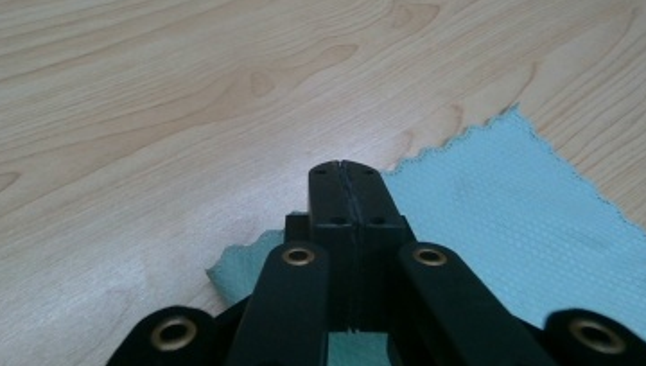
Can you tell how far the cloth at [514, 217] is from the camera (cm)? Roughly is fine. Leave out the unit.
17
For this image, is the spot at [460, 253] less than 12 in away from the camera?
yes
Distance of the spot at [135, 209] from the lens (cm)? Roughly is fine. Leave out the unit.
14
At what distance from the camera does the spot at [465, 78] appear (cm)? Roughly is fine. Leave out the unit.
21
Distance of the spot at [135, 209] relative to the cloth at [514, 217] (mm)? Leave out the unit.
155
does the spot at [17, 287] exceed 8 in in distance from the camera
no
